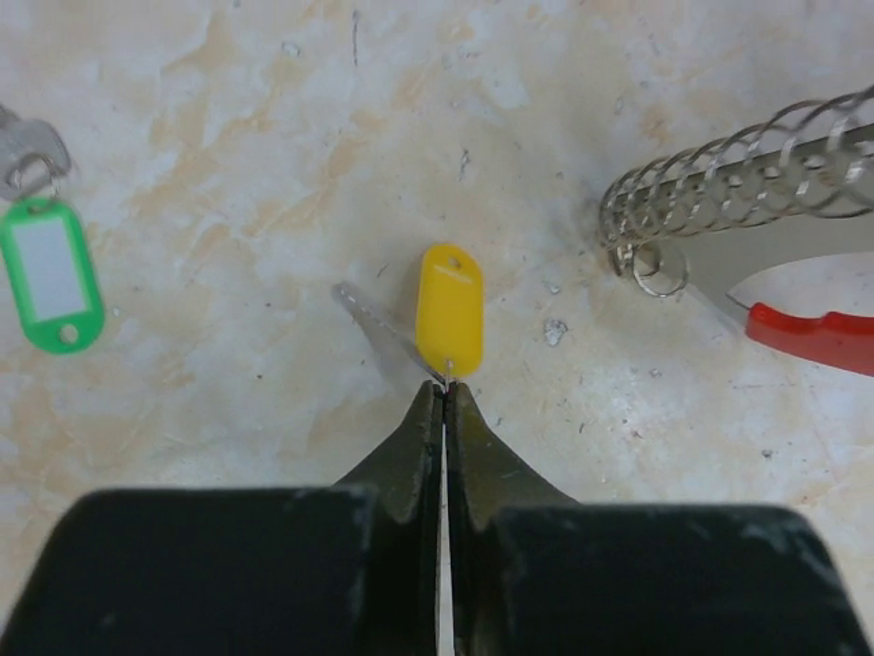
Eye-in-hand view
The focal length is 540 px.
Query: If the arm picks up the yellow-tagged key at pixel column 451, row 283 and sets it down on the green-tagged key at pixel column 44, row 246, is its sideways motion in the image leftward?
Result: Yes.
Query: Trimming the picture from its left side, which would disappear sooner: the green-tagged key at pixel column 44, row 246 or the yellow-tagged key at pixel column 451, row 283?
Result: The green-tagged key.
